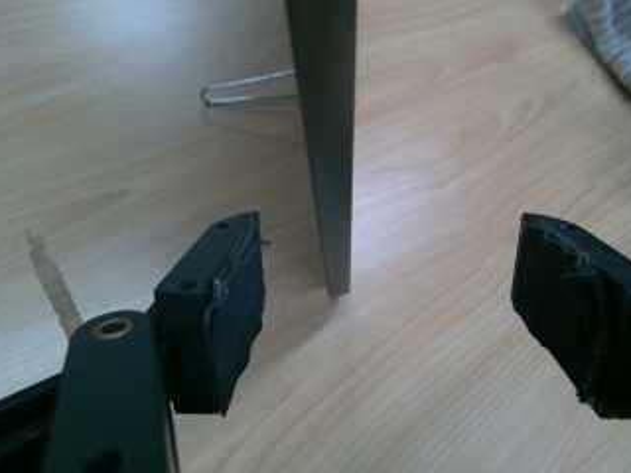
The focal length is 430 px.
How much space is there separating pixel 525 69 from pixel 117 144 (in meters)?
0.364

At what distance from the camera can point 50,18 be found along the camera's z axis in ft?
0.953

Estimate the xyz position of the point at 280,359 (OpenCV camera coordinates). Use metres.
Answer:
(-0.019, 0.068, 0.237)

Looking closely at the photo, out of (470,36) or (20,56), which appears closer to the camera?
(20,56)

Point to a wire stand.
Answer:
(245, 91)

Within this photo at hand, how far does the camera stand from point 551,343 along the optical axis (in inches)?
3.43

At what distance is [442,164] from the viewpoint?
323 millimetres

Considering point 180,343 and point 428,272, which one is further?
point 428,272

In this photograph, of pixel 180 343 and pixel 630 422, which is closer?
pixel 180 343

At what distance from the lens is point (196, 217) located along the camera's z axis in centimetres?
25.9

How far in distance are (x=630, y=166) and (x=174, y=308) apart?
45.1 centimetres

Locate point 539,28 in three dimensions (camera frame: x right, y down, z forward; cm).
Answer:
(23.6, -22.0, 43.4)

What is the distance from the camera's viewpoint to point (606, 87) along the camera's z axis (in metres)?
0.423

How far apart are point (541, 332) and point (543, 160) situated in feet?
1.028

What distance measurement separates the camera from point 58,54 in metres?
0.281

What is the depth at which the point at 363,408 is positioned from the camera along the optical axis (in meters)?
0.237

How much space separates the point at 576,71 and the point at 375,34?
22.4 centimetres

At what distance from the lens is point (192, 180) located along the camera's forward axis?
0.879 ft
